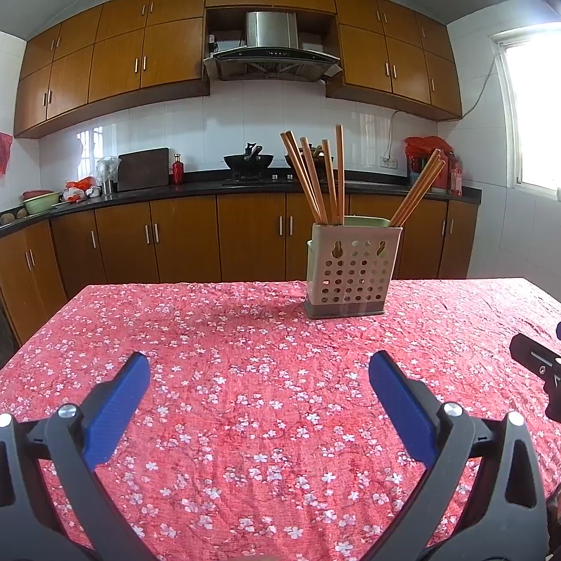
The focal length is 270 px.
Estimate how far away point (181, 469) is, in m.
0.171
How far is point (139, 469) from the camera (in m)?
0.165
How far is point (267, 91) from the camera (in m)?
1.634
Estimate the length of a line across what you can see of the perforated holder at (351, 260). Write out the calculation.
True span: about 15.7 cm
Edge pixels: (351, 316), (355, 216)
Span in the image = sqrt((355 - 351)^2 + (316 - 216)^2) = 100 px
